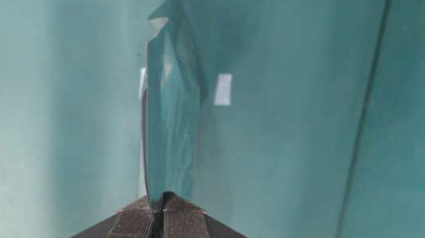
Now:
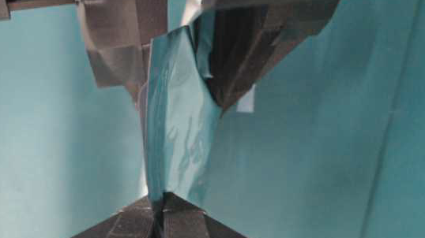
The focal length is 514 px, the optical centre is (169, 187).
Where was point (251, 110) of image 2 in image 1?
[228, 103]
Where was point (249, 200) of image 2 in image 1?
[228, 194]
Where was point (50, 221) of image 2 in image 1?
[34, 216]
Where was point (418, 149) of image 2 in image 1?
[391, 143]
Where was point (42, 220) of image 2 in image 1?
[26, 215]
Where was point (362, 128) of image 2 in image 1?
[337, 123]
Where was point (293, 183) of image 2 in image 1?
[271, 177]
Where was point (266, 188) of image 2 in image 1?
[245, 182]
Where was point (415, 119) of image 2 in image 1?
[387, 114]
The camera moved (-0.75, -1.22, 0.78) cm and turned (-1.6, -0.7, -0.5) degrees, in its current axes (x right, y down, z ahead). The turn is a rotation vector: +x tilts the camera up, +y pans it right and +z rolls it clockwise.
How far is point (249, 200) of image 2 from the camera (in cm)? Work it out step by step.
Same point in image 1: (228, 194)
Lens distortion: small
With the camera's turn undone = (228, 194) rotated by (1.6, 0.7, 0.5) degrees = (234, 180)
Disparity in y = 180 − 200 = -20 px
Pixels from centre = 180 − 187 = -7 px
Depth = (focal length × move down − pixels from centre × move ahead) ÷ disparity = (514 × (-1.22) − (-7) × 0.78) ÷ (-20) = (-627.08 − (-5.46)) ÷ (-20) = -621.62 ÷ (-20) = 31.1 cm
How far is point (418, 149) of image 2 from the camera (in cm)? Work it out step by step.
Same point in image 1: (391, 143)
Lens distortion: small
With the camera's turn undone = (391, 143) rotated by (1.6, 0.7, 0.5) degrees = (400, 130)
Disparity in y = 130 − 149 = -19 px
Pixels from centre = 130 − 187 = -57 px
Depth = (focal length × move down − pixels from centre × move ahead) ÷ disparity = (514 × (-1.22) − (-57) × 0.78) ÷ (-19) = (-627.08 − (-44.46)) ÷ (-19) = -582.62 ÷ (-19) = 30.7 cm
